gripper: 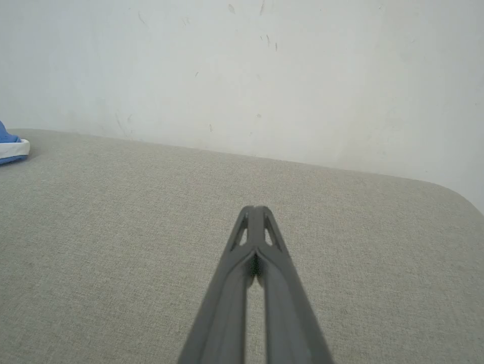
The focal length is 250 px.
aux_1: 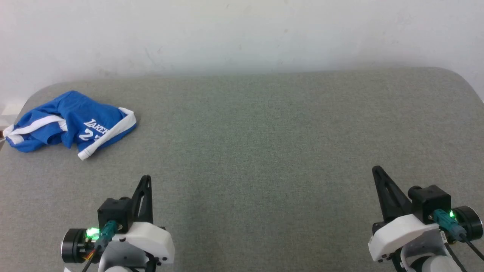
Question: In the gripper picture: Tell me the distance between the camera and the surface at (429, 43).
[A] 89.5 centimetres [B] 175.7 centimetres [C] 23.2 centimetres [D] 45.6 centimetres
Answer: [D]

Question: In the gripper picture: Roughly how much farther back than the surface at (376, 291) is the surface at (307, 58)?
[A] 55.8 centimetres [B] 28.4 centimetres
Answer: [B]

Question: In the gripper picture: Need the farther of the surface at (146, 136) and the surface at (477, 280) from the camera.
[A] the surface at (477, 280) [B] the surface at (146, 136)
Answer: [B]

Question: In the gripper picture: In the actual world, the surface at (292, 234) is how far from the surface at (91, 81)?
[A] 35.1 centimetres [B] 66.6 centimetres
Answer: [B]

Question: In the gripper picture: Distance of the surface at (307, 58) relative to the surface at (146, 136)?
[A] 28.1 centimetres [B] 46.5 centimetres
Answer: [B]

